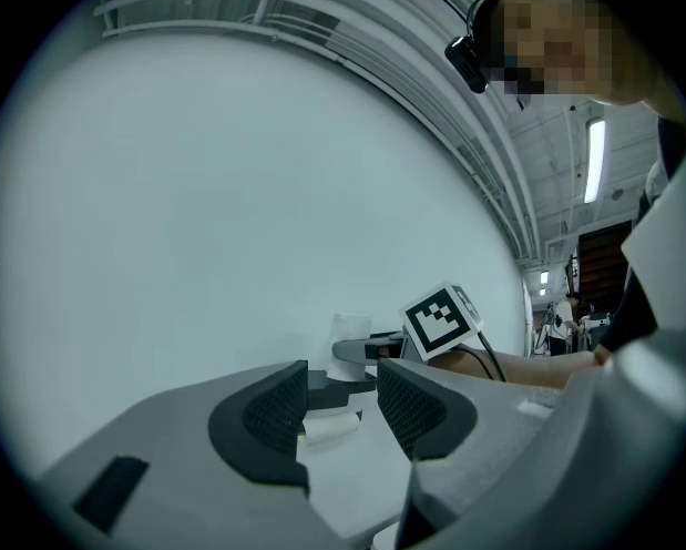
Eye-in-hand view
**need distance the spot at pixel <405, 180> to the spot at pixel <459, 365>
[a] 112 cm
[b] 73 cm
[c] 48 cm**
b

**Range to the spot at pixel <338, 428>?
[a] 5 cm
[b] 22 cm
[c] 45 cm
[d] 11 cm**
b

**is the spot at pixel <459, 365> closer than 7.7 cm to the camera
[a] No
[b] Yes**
a

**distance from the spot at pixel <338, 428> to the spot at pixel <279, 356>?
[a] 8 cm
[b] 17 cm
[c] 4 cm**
b

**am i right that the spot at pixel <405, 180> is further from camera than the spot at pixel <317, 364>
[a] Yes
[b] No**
a

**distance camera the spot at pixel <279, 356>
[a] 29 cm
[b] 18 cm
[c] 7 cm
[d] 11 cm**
a

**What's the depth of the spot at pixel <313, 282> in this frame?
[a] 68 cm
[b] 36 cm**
b

